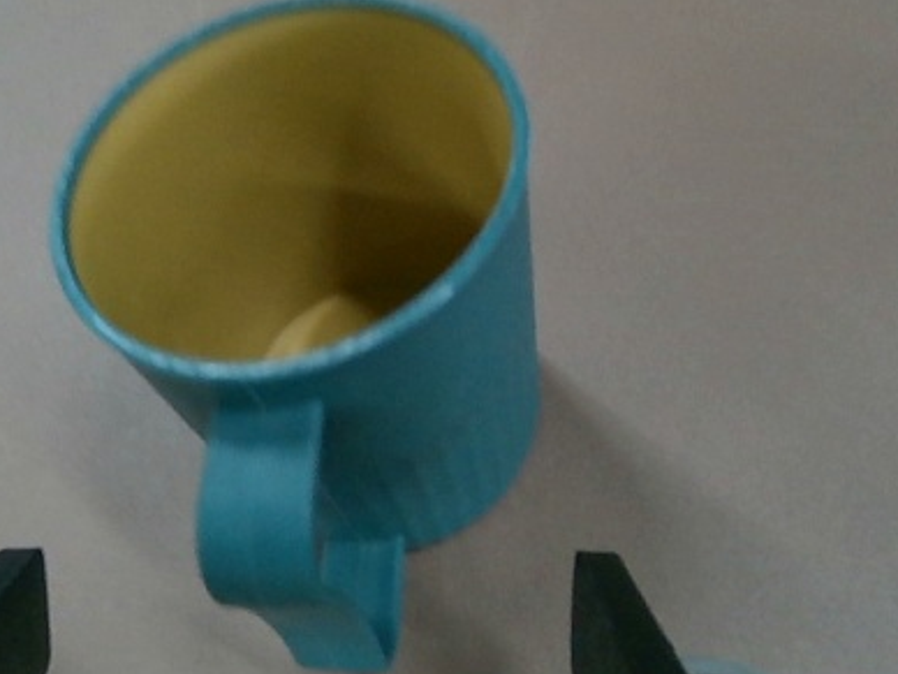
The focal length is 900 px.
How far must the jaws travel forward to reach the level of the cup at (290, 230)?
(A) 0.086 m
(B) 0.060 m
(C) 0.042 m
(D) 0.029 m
B
